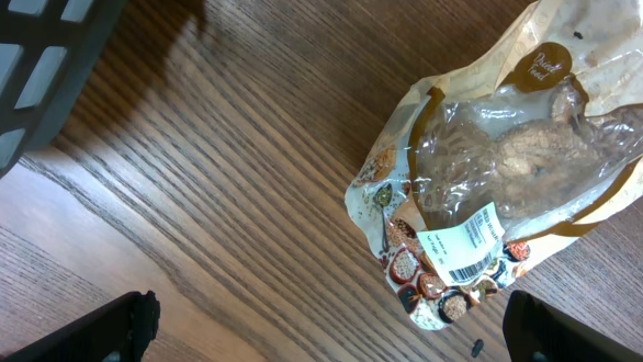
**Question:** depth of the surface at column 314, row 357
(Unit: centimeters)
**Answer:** 22.0

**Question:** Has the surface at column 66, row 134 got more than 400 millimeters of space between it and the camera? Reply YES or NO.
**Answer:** NO.

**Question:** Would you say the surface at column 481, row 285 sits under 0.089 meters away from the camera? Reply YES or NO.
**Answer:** NO.

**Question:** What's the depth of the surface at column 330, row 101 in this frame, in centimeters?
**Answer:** 18.0

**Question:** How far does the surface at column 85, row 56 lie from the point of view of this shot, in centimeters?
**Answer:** 15.1

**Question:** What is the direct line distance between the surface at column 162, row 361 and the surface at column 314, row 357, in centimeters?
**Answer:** 9.5

